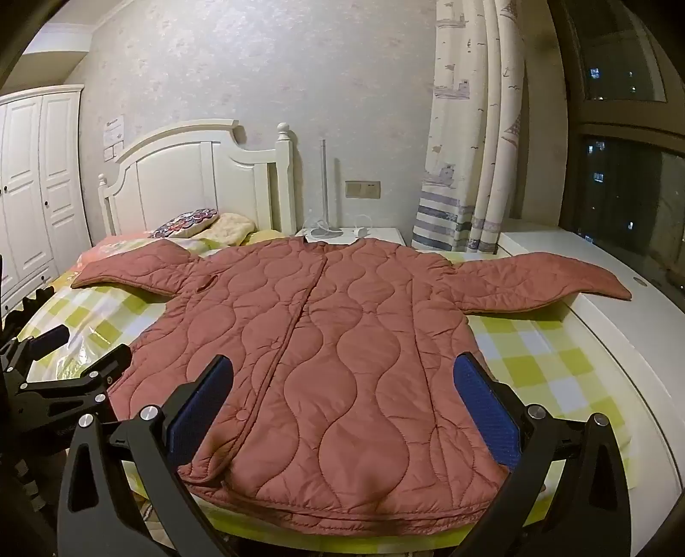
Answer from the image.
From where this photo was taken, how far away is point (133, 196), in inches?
Roughly 49.6 inches.
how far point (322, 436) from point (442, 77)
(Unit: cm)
I get 118.8 centimetres.
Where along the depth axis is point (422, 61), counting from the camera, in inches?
Point (422, 61) sits about 36.2 inches away.
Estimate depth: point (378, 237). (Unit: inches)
47.0 inches from the camera.
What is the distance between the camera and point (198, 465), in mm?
Point (198, 465) sits about 165 millimetres away.
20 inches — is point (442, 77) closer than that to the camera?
No.
